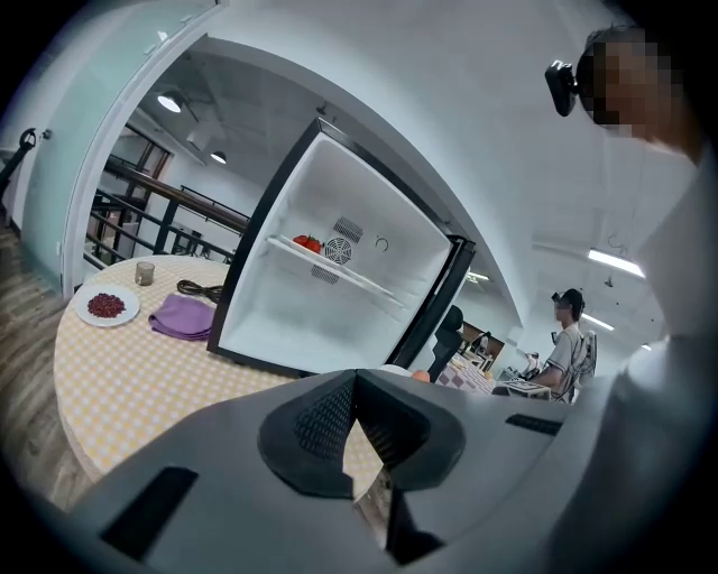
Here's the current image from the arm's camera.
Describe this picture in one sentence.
A gripper is held in front of a round table with a checkered cloth, where an open mini fridge stands beside a plate of small dark red items and a purple cloth.
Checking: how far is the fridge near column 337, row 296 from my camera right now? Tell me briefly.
From the lens, the fridge near column 337, row 296 is about 51.4 centimetres away.
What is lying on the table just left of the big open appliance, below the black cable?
It is a folded purple cloth.
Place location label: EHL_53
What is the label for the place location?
The place location label is EHL_53.
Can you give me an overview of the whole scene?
A small open fridge with something red on its shelf sits on a round table covered with a yellow and white checkered cloth, along with a white plate, a small cup, a black cable and a purple cloth. Behind it is a bright indoor space with railings, ceiling lights and more tables. A person wearing a head-mounted device is close by on the right, and other people are further back.
